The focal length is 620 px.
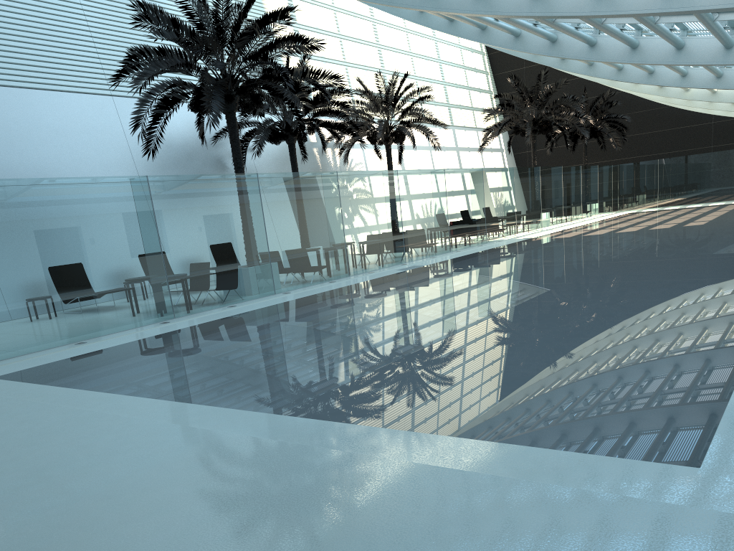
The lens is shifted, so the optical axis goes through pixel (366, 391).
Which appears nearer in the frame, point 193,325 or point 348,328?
point 348,328

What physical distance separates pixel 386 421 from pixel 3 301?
7536mm

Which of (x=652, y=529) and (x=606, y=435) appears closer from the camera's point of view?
(x=652, y=529)

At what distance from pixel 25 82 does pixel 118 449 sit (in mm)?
16051

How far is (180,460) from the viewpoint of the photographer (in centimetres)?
445

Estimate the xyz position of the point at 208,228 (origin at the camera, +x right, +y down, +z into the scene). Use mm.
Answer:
(-3206, -3296, 12618)

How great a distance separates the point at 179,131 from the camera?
66.0ft

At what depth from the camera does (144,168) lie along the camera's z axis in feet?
62.1

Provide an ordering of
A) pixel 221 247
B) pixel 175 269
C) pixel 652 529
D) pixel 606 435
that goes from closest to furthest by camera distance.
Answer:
pixel 652 529
pixel 606 435
pixel 175 269
pixel 221 247

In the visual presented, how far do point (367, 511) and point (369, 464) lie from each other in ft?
2.16

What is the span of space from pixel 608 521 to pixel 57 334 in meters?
9.71

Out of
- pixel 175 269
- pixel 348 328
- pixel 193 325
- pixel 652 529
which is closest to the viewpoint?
pixel 652 529

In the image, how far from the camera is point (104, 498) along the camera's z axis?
156 inches

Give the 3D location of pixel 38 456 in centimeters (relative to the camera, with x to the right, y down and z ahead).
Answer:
(-258, 51, 490)

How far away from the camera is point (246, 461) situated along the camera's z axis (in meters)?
4.29

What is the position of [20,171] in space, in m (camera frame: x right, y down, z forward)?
(-8.89, -5.64, 16.02)

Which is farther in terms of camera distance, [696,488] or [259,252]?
[259,252]

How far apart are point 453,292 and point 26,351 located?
734 centimetres

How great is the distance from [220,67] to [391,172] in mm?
6779

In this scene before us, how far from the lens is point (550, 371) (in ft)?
19.0

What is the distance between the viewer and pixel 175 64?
12.7 meters

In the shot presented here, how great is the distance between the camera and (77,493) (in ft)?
13.4

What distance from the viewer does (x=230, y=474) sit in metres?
4.10
